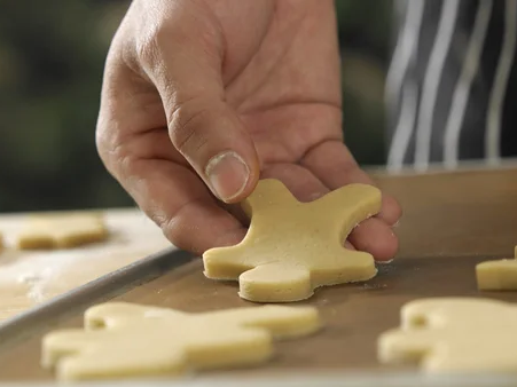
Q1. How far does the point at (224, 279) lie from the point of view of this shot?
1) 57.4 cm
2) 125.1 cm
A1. 1) 57.4 cm

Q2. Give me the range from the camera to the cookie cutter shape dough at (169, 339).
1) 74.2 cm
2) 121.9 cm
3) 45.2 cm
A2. 3) 45.2 cm

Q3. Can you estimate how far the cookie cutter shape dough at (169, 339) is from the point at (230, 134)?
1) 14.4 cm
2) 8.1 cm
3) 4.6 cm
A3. 1) 14.4 cm

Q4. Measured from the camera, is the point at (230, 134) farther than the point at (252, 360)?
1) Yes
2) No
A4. 1) Yes

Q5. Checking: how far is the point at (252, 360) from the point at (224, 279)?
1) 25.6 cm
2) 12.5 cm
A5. 2) 12.5 cm

